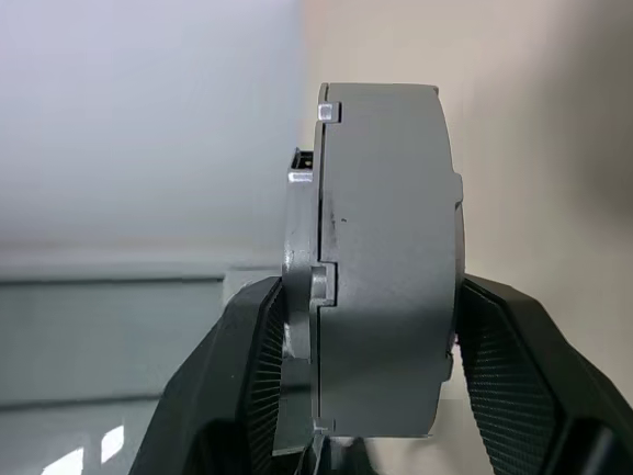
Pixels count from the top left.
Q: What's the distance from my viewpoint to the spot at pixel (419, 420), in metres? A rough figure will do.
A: Roughly 0.10 metres.
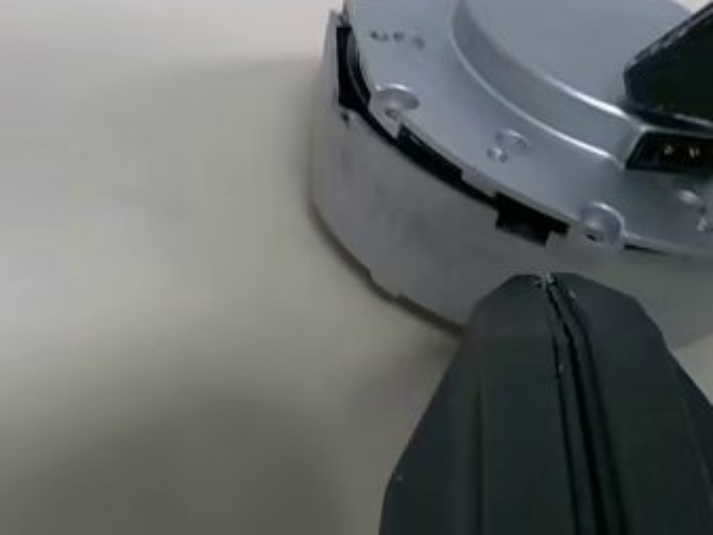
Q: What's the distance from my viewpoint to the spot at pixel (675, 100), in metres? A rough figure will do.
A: Roughly 0.11 metres.
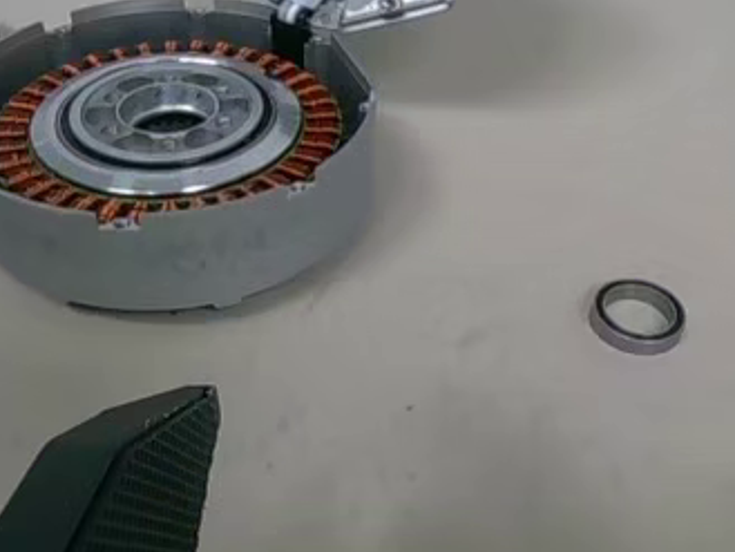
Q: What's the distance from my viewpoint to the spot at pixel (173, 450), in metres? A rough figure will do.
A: Roughly 0.09 metres.
